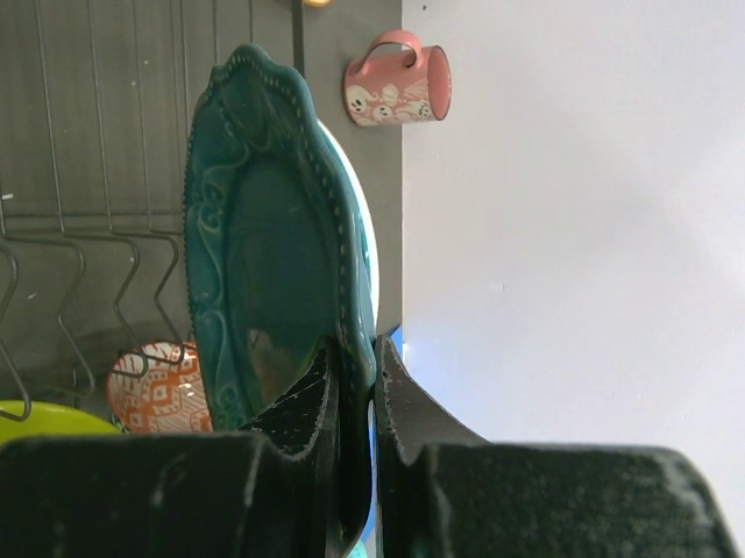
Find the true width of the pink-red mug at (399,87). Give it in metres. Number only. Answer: 0.136
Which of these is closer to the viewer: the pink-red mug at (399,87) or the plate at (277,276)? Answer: plate
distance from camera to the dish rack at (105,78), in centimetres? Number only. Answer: 31.3
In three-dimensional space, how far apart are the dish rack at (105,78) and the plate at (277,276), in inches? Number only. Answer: 9.2
